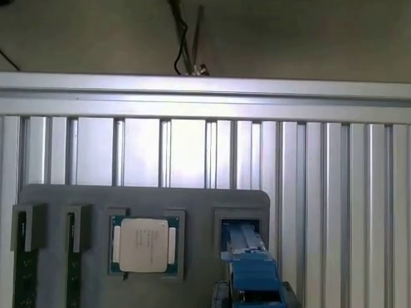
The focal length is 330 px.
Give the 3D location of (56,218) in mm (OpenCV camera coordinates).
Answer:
(-121, 52, 270)

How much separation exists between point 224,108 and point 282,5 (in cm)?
102.5

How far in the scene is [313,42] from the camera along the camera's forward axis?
1140 millimetres

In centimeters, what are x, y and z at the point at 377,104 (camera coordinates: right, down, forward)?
(15.6, -4.5, 28.8)

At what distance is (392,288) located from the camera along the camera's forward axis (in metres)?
0.27

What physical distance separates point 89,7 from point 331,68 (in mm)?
868

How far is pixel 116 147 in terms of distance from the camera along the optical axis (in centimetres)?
28.8

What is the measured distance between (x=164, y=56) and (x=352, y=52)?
2.184ft

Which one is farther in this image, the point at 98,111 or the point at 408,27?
the point at 408,27

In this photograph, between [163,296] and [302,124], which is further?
[302,124]

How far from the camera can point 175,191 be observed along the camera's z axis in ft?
0.90

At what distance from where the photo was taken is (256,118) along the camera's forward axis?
28.7 cm

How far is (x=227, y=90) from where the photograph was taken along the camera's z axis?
288 millimetres

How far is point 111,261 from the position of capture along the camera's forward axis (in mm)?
260

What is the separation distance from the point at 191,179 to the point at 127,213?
59mm

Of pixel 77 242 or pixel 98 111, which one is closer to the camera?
pixel 77 242

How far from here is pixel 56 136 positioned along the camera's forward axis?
0.29m
